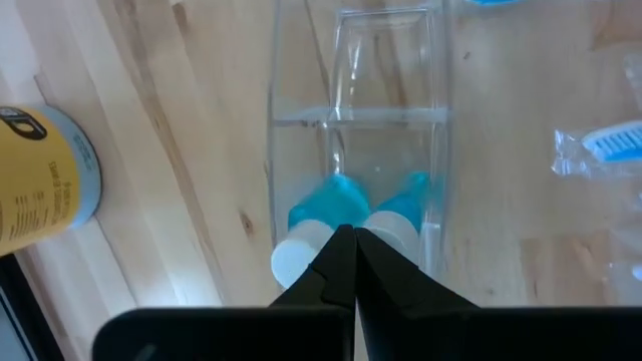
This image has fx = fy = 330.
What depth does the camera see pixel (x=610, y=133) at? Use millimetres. 187 millimetres or so.
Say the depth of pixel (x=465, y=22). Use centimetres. 20.3 centimetres from the camera.
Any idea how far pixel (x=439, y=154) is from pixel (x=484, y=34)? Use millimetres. It comes to 79 millimetres.
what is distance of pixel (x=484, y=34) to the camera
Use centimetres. It's roughly 20.1 centimetres from the lens.
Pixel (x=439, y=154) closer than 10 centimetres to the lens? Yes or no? no
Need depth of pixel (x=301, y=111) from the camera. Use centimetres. It's about 24.5 centimetres away.
